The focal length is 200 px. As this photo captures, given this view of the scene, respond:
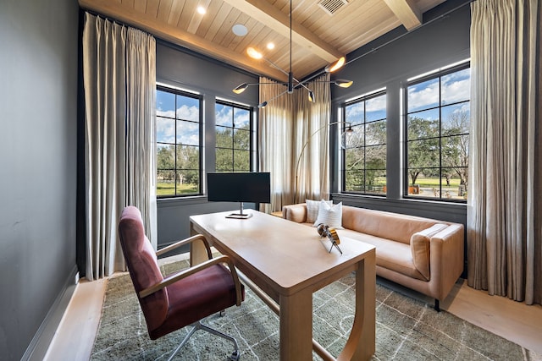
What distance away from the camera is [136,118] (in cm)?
254

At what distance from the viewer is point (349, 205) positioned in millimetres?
3436

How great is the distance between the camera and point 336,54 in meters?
3.27

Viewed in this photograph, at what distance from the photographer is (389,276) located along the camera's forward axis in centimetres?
202

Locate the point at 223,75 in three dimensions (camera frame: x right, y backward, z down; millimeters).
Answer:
(-788, -3414, -1760)

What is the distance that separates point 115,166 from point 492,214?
13.3 feet

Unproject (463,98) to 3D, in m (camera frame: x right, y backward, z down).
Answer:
(2.27, -2.40, -0.97)

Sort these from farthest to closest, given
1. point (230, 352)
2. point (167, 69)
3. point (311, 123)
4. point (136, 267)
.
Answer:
point (311, 123) → point (167, 69) → point (230, 352) → point (136, 267)

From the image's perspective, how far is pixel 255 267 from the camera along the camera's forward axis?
3.41 feet

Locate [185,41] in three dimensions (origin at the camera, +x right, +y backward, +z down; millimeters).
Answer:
(-1173, -2809, -1926)

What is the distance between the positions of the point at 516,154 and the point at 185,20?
390 cm

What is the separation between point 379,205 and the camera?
10.0 ft

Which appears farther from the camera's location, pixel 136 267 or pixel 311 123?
pixel 311 123

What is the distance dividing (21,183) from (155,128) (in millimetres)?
1689

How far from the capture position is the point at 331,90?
370 centimetres

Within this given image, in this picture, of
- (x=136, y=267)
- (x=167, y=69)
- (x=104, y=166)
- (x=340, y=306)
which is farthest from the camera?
(x=167, y=69)

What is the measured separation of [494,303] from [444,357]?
41.7 inches

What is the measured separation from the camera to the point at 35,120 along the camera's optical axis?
1323 mm

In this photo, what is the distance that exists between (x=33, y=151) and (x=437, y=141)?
388cm

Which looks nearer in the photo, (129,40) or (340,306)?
(340,306)

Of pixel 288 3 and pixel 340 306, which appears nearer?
pixel 340 306

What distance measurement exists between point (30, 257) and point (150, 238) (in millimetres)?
1437

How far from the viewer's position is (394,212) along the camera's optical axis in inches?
113
